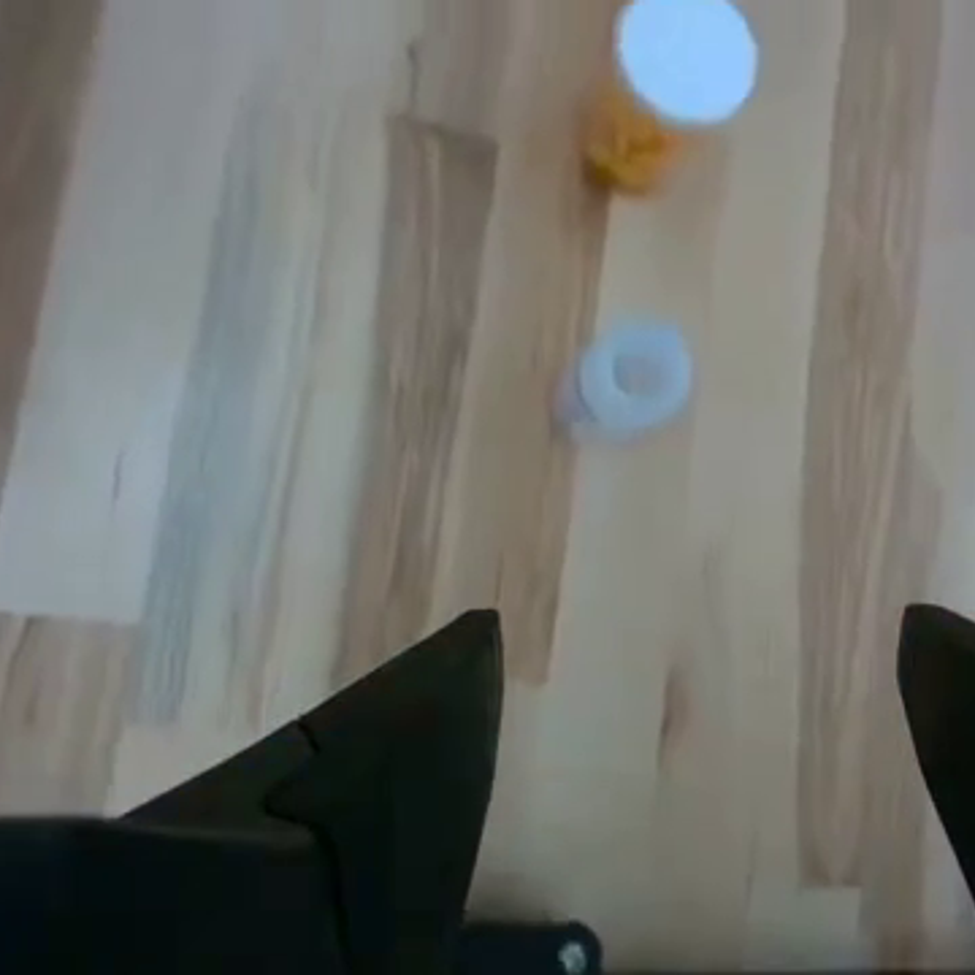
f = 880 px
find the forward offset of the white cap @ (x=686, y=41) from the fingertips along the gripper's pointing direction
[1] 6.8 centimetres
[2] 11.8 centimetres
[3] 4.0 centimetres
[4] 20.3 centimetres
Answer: 4
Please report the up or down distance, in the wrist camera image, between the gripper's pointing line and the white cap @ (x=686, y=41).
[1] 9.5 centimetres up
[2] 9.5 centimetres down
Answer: 1
